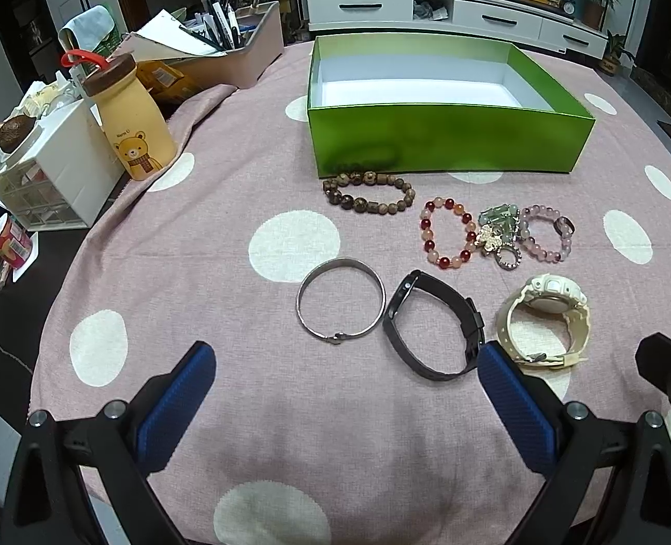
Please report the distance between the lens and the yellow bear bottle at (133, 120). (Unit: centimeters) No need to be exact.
Approximately 25 centimeters.
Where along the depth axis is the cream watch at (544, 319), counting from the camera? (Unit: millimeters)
192 millimeters from the camera.
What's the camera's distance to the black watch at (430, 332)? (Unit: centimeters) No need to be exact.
Looks like 20 centimeters.
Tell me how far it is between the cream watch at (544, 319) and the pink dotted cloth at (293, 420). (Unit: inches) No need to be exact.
~7 inches
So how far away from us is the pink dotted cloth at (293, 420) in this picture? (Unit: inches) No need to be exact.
7 inches from the camera.
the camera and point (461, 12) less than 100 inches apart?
yes
